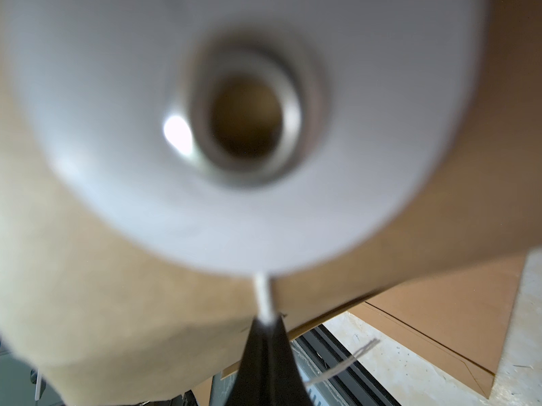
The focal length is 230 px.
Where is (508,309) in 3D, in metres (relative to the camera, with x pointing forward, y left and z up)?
(0.250, -0.250, -0.104)

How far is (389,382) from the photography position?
0.33 meters

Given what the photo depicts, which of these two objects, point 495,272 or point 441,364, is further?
point 441,364

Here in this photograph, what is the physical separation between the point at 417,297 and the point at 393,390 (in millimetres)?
127

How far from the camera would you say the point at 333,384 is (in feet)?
1.27

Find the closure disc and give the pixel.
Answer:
[124, 158]

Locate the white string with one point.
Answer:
(263, 295)

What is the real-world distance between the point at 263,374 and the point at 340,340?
39.0 centimetres

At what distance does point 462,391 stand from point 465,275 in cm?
12.2

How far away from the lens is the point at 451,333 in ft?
0.93

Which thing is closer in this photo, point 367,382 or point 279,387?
point 279,387

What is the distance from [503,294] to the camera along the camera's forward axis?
253 millimetres

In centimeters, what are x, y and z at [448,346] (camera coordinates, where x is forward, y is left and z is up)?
(28.4, -21.2, -16.0)

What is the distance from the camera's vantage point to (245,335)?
0.11 metres

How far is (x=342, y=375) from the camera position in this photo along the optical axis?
1.241ft

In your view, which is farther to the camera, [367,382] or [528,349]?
[367,382]

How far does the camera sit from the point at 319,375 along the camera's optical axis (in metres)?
0.41

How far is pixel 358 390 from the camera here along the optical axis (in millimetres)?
357

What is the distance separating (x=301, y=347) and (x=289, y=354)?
0.42 meters
